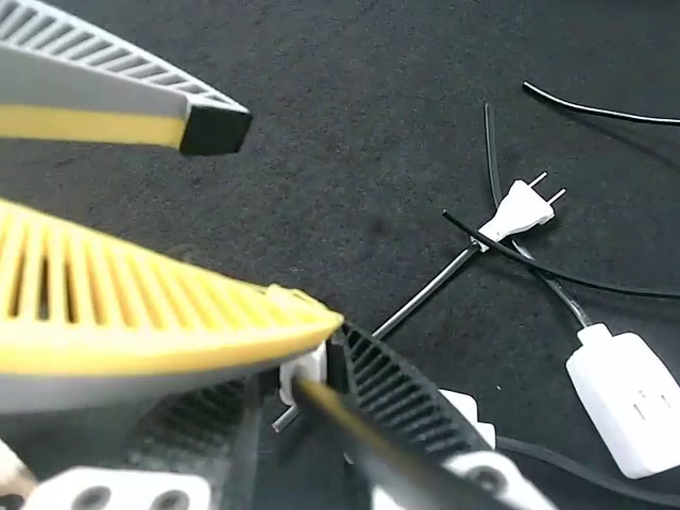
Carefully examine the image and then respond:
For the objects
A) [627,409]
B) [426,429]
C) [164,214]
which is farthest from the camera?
[164,214]

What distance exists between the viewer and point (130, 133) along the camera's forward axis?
4.23 inches

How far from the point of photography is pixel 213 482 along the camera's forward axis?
7.6 cm

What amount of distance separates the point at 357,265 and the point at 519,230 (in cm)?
8.0

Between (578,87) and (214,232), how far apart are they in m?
0.225

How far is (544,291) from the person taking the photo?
220 mm

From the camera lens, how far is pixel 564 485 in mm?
181

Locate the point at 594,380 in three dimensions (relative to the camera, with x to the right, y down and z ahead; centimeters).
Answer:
(9.9, 5.0, 18.4)

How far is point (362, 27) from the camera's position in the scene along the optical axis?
0.323 metres

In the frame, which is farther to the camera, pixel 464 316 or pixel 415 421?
pixel 464 316

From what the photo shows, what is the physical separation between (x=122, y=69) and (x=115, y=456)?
0.247 feet

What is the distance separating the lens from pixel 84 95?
0.098 metres

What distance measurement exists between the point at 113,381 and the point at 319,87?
0.261m

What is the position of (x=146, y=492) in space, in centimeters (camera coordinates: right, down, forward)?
(-2.7, 3.5, 7.0)

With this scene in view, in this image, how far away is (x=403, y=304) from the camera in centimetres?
22.0

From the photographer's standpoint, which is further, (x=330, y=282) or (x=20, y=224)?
(x=330, y=282)

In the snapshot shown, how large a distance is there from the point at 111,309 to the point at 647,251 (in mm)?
241

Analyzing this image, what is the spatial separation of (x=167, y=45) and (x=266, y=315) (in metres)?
0.307

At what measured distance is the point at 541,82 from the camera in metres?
0.288

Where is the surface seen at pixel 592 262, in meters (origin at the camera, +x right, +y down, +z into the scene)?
(0.120, 0.007, 0.226)

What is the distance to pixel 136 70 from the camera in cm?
10.4

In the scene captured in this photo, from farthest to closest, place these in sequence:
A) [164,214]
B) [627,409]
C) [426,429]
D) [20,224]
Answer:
[164,214] → [627,409] → [426,429] → [20,224]

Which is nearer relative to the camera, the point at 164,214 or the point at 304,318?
the point at 304,318
